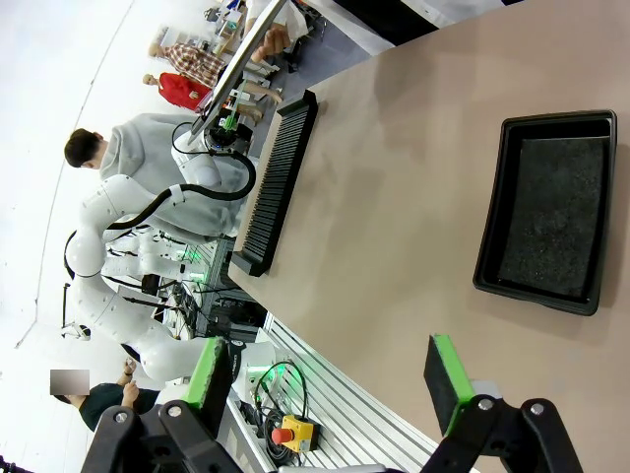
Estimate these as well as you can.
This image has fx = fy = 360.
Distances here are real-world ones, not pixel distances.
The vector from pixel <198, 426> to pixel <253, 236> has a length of 86 cm.
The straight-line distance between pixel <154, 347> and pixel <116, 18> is 487 cm.
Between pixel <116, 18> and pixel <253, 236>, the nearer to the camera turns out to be pixel <253, 236>.
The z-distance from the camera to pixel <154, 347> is 84 cm.
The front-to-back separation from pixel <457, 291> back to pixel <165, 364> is 45 cm.
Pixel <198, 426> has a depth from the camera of 9 cm.
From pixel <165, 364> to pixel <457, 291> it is 76 cm.
